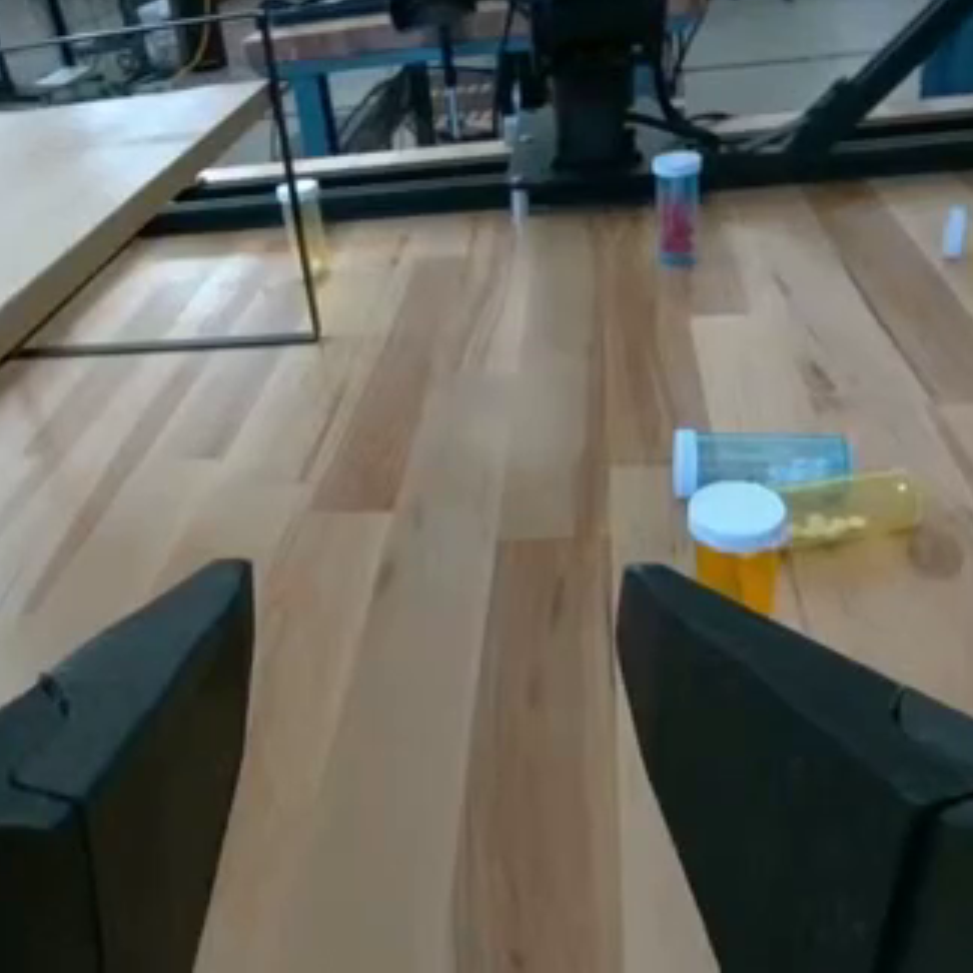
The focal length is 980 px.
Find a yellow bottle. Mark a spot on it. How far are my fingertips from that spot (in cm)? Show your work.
Where the fingertips would meet: pixel (457, 610), depth ≈ 11.0 cm
Yellow bottle: pixel (737, 512), depth ≈ 27.2 cm
Forward = object depth - fingertip depth = 27.2 - 11.0 = 16.2 cm
Right of the fingertips ≈ 9.3 cm
Down from the fingertips ≈ 0.1 cm
Total distance = √(forward² + right² + down²) = √(16.2² + 9.3² + 0.1²) = 18.7 cm
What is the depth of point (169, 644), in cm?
8.1
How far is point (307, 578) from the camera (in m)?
0.37
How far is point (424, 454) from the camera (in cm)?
43.5
